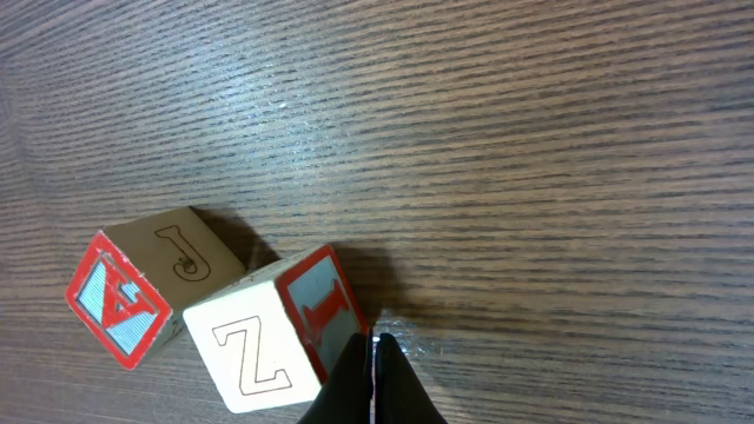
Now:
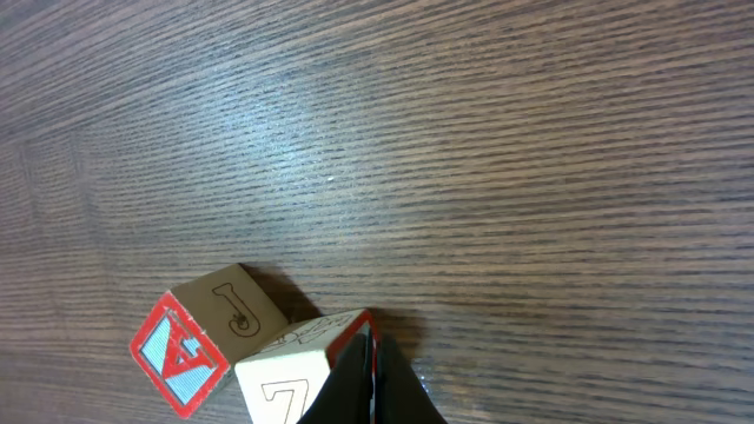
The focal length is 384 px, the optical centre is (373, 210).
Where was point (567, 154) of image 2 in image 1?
[543, 64]
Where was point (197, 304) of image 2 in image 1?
[134, 245]
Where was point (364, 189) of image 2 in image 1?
[319, 115]
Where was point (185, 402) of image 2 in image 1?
[129, 352]
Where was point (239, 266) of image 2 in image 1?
[189, 209]
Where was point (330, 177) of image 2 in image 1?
[282, 103]
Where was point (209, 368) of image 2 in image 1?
[150, 314]
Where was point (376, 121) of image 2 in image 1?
[330, 36]
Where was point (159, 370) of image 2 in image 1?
[99, 319]
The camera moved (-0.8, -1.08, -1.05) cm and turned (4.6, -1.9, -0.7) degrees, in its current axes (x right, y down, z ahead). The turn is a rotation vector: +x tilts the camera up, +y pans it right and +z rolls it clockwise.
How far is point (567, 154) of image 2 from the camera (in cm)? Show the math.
Match in image 1: (543, 64)
Lens distortion: small
Corrected for the turn = (543, 64) rotated by (-4.6, 1.9, 0.7) degrees = (555, 99)
Shift in y = 99 - 154 = -55 px
Pixels from centre = 99 - 210 = -111 px
Depth = (focal length * move down - pixels from centre * move ahead) / shift = (384 * (-1.08) - (-111) * (-1.05)) / (-55) = (-414.72 - 116.55) / (-55) = -531.27 / (-55) = 9.7 cm
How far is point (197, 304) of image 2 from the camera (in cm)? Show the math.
Match in image 1: (134, 245)
Lens distortion: small
Corrected for the turn = (134, 245) rotated by (-4.6, 1.9, 0.7) degrees = (148, 273)
Shift in x = 148 - 197 = -49 px
Pixels from centre = 148 - 373 = -225 px
Depth = (focal length * move right - pixels from centre * move ahead) / shift = (384 * (-0.8) - (-225) * (-1.05)) / (-49) = (-307.2 - 236.25) / (-49) = -543.45 / (-49) = 11.1 cm
